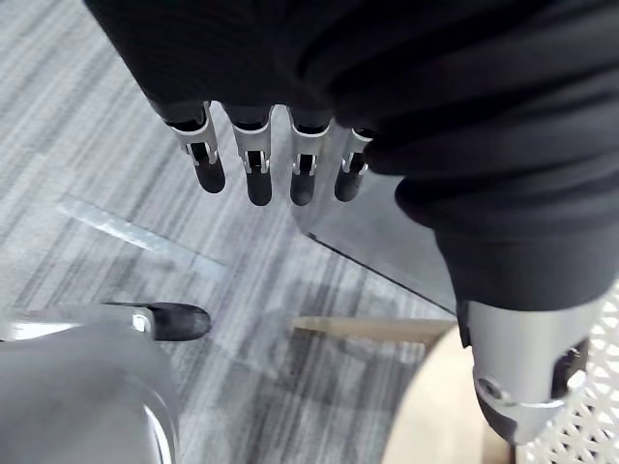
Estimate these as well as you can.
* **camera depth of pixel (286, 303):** 575 mm
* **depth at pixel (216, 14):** 56 mm
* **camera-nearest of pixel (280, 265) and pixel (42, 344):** Pixel (42, 344)
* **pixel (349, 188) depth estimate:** 154 mm
